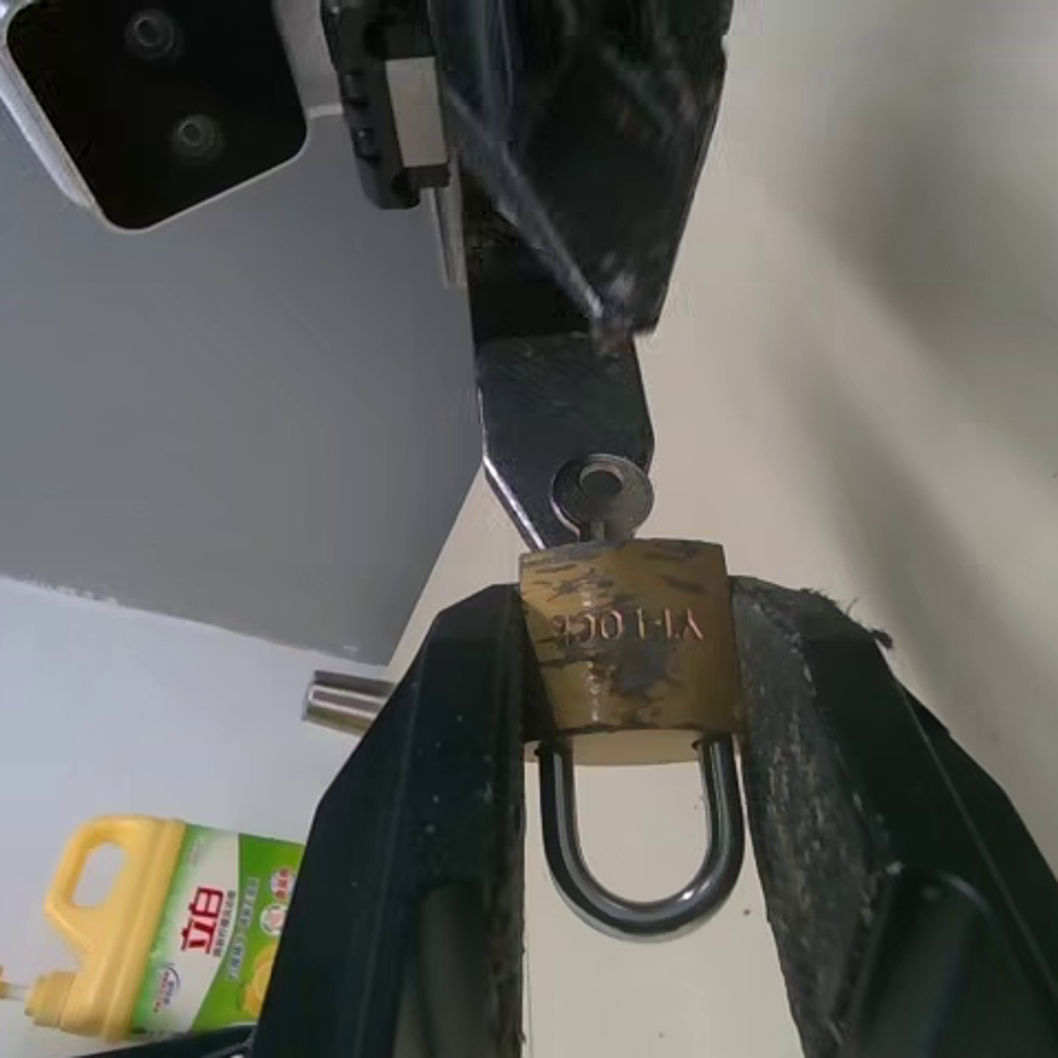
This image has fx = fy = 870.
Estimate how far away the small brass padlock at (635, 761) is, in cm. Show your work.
Actual span ≈ 4.1 cm
Opposite edges: (628, 542), (641, 938)
Apparent span = √((641 − 628)² + (938 − 542)²) = 396 px
Depth = focal length × actual span / apparent span = 870 × 4.1 / 396 = 9.0 cm
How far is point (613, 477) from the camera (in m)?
0.12
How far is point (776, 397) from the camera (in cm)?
27.1
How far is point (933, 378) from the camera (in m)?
0.20
